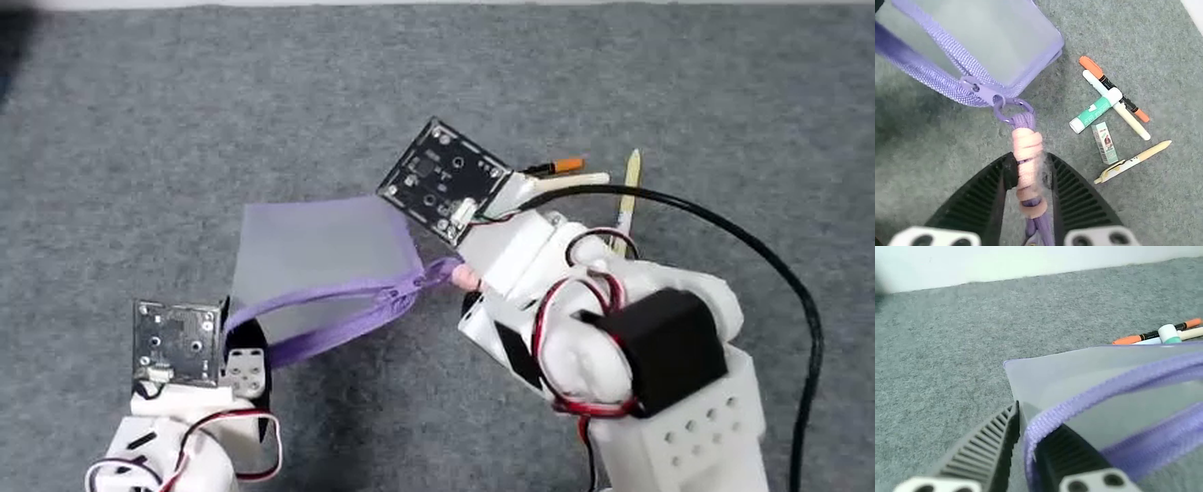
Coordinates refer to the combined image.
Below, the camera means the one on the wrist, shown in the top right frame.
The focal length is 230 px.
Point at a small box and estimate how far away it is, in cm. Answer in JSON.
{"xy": [1104, 143], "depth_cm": 31.8}
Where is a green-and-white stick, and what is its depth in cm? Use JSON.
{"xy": [1095, 109], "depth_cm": 30.9}
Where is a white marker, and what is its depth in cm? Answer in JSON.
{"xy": [1121, 109], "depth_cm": 33.6}
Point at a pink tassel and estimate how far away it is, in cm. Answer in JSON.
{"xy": [1027, 154], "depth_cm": 12.3}
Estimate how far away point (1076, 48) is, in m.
0.338
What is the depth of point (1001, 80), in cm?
30.5
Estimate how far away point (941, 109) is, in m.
0.283
